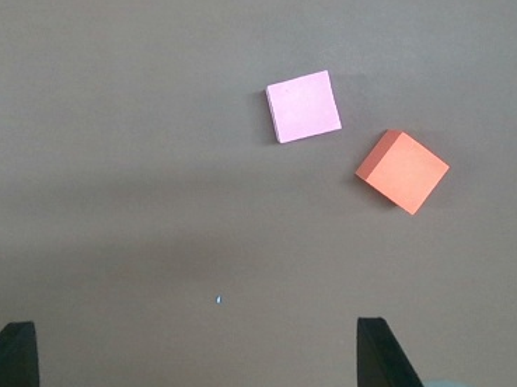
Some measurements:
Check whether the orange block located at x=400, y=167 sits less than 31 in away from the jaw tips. yes
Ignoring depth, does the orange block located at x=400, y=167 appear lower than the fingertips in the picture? no
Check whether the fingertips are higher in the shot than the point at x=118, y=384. yes
